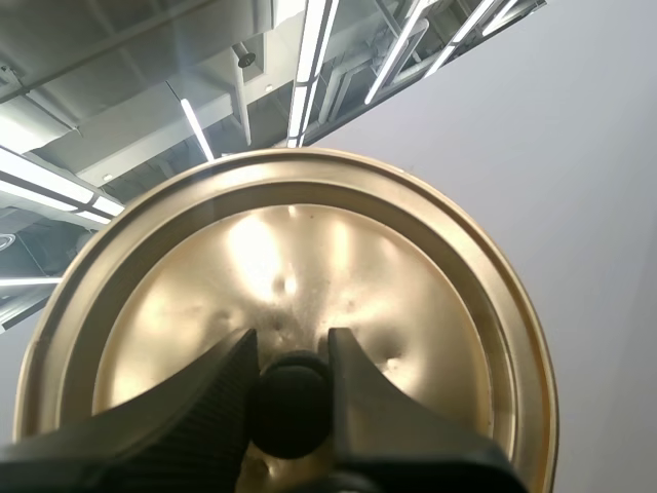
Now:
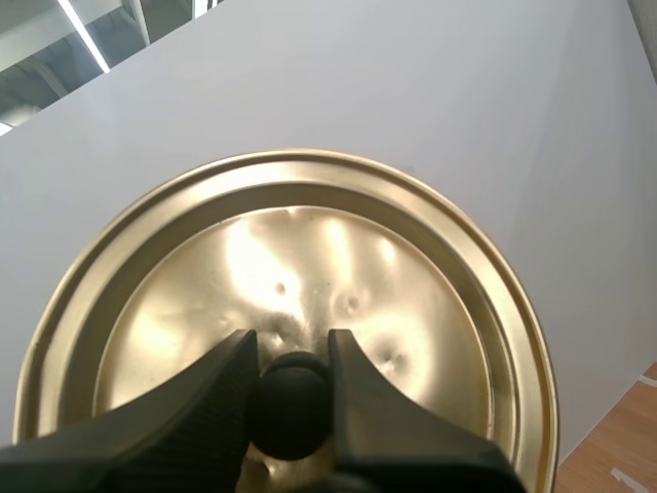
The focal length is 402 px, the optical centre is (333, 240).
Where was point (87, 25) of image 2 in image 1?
[204, 129]
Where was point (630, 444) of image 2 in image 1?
out of view
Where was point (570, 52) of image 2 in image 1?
out of view
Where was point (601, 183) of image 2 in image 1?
out of view
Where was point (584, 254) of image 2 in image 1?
out of view
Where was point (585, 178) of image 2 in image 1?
out of view
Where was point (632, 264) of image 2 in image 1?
out of view
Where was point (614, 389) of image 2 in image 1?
out of view
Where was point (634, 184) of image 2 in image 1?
out of view
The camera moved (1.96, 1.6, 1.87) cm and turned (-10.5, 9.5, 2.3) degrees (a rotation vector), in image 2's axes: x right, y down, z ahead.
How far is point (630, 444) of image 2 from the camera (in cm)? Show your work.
In image 1: out of view, so can't triangulate
Depth by eye: about 61.1 cm
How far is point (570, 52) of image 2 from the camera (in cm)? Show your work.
In image 1: out of view, so can't triangulate
Depth by eye: about 53.7 cm
